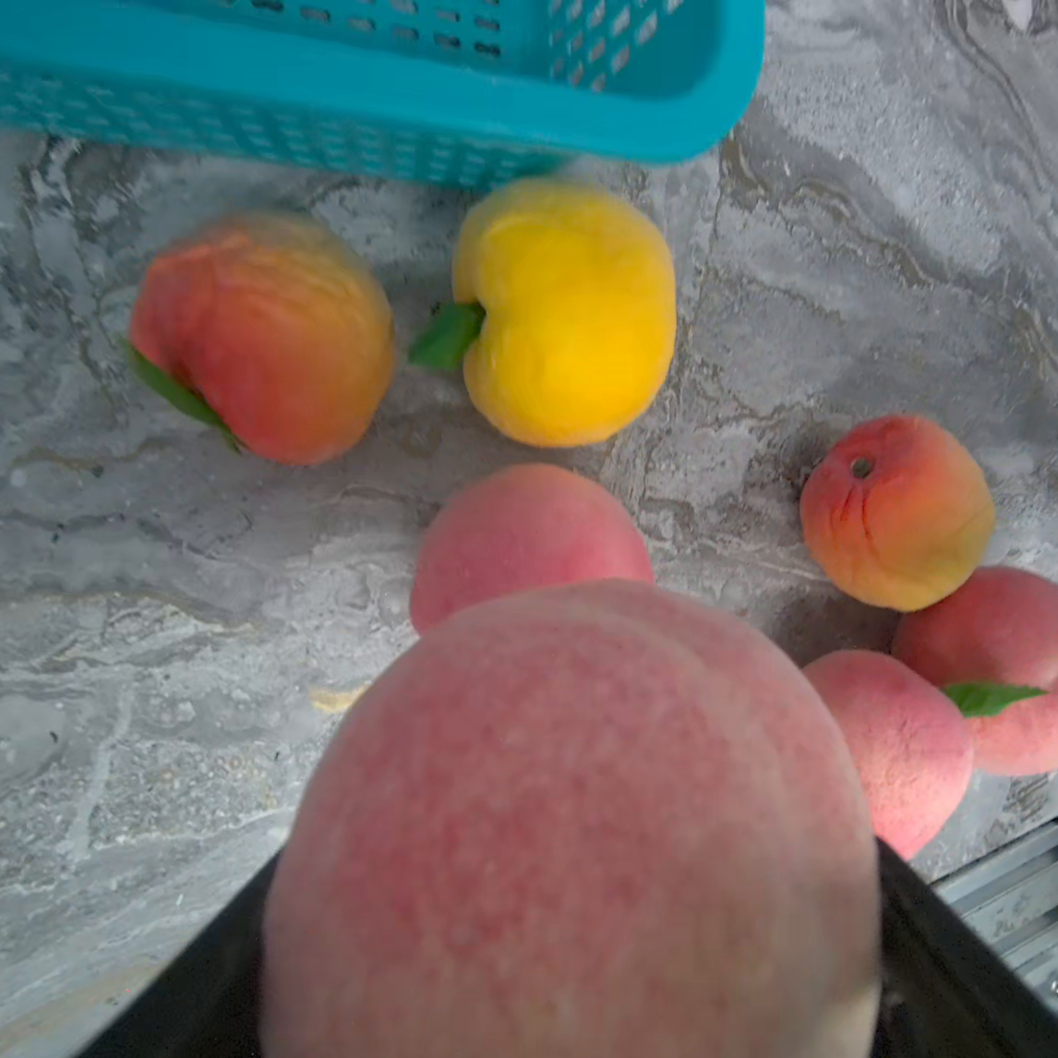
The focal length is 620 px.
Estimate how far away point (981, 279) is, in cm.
31.4
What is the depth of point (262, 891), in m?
0.082
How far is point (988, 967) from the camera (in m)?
0.070
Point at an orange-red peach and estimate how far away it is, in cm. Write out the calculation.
Position in the image: (262, 336)
Endpoints: (207, 404), (347, 249)
Apparent size = √((347 − 207)² + (404 − 249)²) = 209 px
True size ≈ 5.5 cm
Distance = focal length × true size / apparent size = 620 × 5.5 / 209 = 16.3 cm
